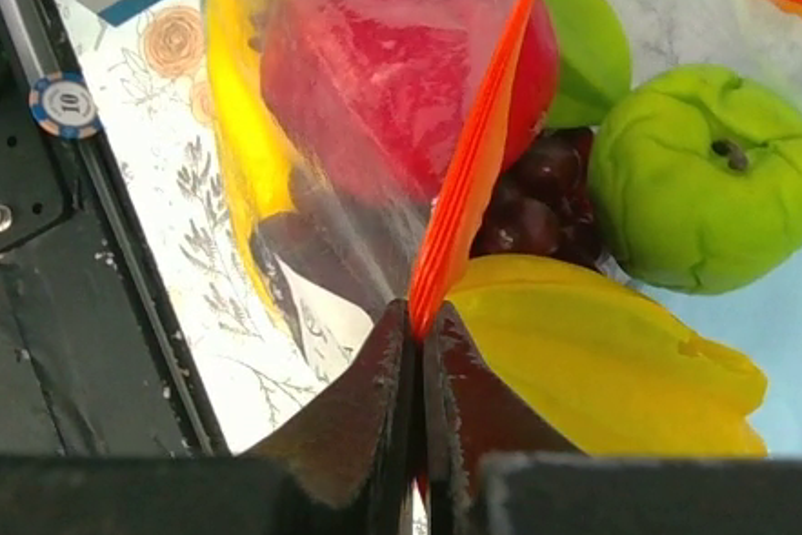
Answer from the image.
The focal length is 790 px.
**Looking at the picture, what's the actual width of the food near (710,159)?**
65 mm

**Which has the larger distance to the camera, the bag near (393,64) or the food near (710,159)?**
It's the food.

